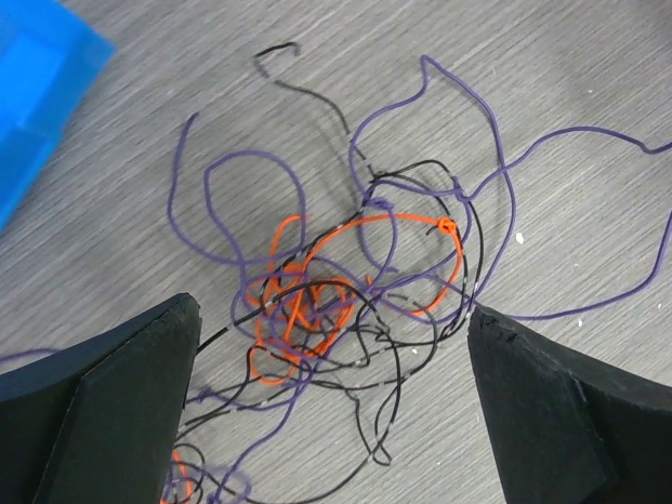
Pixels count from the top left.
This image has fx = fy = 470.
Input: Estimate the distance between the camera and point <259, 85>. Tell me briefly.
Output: About 21.3 cm from the camera.
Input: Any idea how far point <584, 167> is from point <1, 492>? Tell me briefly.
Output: Roughly 26.1 cm.
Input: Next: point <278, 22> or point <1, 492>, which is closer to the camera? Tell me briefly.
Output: Point <1, 492>, it seems.
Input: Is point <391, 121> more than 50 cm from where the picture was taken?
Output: No.
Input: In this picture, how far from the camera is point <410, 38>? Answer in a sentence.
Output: The camera is 21.9 cm from point <410, 38>.
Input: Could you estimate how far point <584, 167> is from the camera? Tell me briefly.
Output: Looks like 24.1 cm.
